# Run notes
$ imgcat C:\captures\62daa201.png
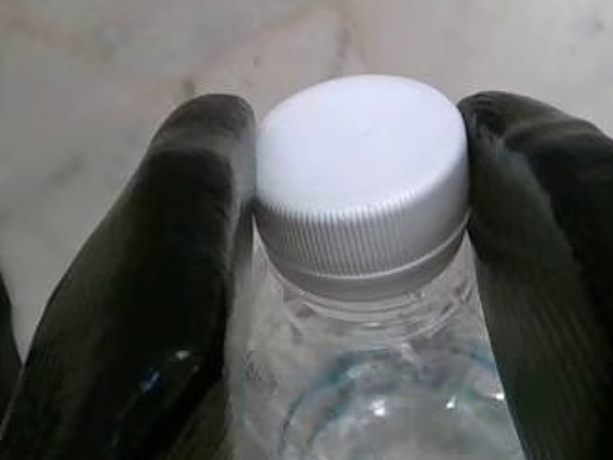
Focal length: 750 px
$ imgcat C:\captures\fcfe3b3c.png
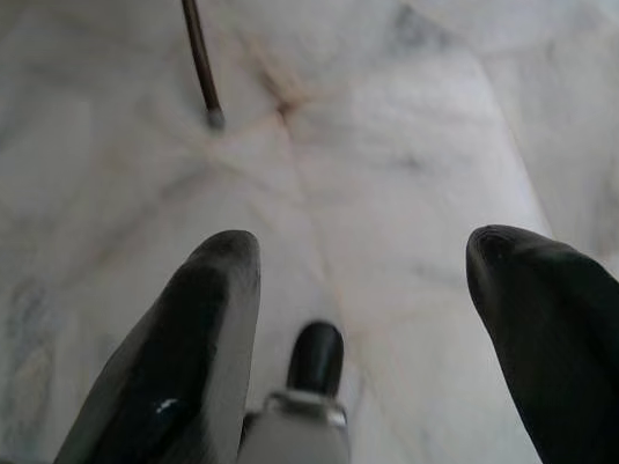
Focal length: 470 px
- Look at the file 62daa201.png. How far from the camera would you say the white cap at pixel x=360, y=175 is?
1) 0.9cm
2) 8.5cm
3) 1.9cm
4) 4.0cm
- 2
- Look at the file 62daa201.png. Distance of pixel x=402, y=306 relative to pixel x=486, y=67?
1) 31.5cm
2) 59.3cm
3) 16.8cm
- 2
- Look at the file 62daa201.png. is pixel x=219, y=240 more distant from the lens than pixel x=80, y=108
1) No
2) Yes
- 1
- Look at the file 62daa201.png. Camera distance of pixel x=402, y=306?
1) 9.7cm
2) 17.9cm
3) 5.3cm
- 1
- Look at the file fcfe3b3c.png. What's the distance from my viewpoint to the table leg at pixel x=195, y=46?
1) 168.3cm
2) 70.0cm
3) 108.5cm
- 2
